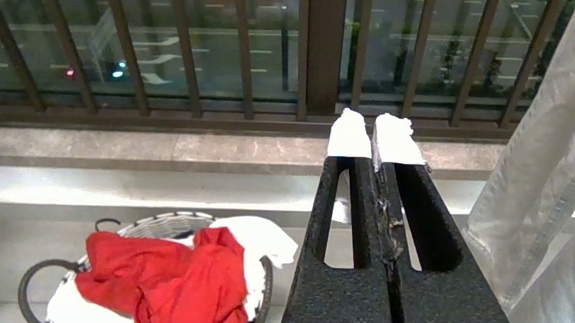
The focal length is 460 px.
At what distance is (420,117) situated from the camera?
111.4 centimetres

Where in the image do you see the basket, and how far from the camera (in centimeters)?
[173,220], 93.2 centimeters

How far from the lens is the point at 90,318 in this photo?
79.6cm

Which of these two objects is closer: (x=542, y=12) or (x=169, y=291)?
(x=169, y=291)

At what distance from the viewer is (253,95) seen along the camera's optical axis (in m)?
1.131

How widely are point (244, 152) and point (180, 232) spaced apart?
10.36 inches

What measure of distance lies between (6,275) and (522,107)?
134.7cm

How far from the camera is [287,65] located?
3.507 feet

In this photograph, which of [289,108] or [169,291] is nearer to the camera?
[169,291]

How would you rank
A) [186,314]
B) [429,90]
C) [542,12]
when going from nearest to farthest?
[186,314], [542,12], [429,90]

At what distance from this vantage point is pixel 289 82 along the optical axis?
110.6cm

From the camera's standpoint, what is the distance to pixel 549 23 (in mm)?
906

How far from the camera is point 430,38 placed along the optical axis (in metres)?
0.971

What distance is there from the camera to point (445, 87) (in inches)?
42.20

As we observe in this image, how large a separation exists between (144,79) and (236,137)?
0.253 metres

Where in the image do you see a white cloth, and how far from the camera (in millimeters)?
[257, 239], 853 millimeters

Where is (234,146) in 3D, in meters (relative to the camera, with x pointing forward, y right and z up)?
(1.139, -0.127, 0.037)

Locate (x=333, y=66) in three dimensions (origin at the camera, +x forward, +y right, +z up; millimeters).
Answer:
(1037, 106, 215)

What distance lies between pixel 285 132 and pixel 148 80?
1.132 feet
